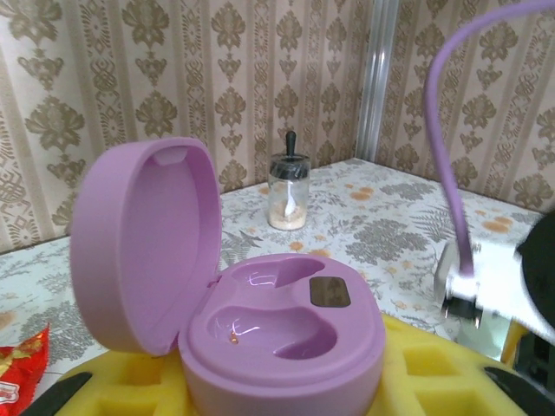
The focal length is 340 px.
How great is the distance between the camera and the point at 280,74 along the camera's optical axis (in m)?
0.681

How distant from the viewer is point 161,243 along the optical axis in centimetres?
8.0

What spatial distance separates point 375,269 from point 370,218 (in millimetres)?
153

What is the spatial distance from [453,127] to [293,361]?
0.838 metres

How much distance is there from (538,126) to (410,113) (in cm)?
26.8

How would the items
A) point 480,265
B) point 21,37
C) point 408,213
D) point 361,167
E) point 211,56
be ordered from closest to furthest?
point 480,265, point 21,37, point 211,56, point 408,213, point 361,167

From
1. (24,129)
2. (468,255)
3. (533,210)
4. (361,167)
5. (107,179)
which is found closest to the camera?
(107,179)

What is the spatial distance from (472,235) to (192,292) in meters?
0.568

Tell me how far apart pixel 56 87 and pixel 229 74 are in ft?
0.895

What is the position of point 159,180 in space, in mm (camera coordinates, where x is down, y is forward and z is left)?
(-6, 78, 28)

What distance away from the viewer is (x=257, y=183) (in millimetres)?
736

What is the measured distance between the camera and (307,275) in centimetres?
9.7

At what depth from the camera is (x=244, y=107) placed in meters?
0.649

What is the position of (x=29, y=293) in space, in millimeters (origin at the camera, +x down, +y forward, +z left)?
(97, 380, 286)

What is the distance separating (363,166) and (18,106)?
0.692 metres

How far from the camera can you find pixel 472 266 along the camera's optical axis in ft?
0.643

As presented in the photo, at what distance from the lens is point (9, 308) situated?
0.356 meters

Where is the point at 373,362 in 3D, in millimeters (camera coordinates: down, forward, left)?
(25, 55, -15)

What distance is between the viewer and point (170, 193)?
0.084 meters

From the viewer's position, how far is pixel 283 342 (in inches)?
2.62

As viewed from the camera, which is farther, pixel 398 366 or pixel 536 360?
pixel 536 360

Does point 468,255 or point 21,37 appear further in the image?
point 21,37

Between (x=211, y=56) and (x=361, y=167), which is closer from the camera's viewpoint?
(x=211, y=56)
